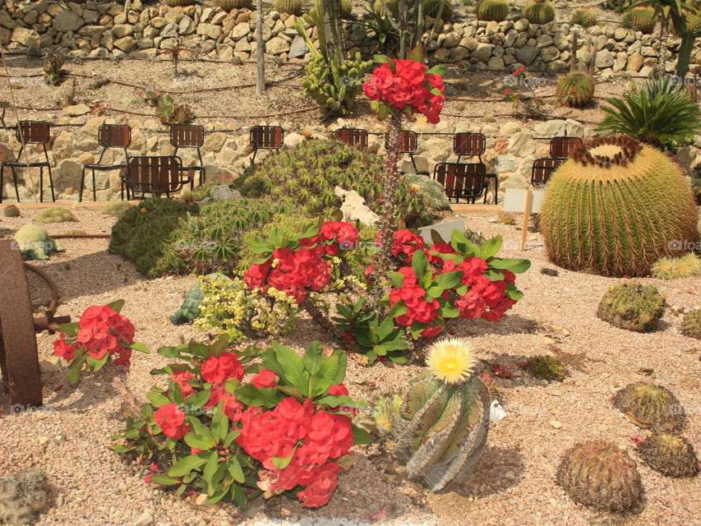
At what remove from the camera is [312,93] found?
12.2 m

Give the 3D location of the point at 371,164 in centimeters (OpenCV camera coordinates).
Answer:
(24, -115, 747)

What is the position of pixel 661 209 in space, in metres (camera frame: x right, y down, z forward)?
(2.76, -0.47, 5.67)

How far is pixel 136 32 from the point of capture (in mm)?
15675

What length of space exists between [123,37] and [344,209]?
1159 cm

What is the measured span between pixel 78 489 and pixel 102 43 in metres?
15.1

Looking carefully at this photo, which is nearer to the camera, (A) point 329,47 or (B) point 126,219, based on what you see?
(B) point 126,219

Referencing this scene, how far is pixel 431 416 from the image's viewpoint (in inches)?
104

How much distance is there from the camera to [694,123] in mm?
6550

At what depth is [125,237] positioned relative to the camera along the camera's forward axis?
6178 millimetres

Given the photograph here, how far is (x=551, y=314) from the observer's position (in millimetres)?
4984

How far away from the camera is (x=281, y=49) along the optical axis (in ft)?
48.9

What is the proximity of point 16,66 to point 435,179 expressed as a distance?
1081cm

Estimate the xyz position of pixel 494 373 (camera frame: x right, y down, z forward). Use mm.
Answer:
(882, 678, 3911)

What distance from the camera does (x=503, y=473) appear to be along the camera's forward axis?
301 cm

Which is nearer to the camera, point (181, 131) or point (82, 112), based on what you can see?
point (181, 131)

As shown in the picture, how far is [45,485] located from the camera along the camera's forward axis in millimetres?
2636

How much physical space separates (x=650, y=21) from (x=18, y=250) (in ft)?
53.6

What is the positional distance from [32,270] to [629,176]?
512 cm

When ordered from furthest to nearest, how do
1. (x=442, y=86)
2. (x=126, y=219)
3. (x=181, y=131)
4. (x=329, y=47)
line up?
(x=329, y=47) > (x=181, y=131) > (x=126, y=219) > (x=442, y=86)

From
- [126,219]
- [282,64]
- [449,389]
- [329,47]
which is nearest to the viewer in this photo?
[449,389]

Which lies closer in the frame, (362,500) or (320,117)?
(362,500)

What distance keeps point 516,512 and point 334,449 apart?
3.33 ft
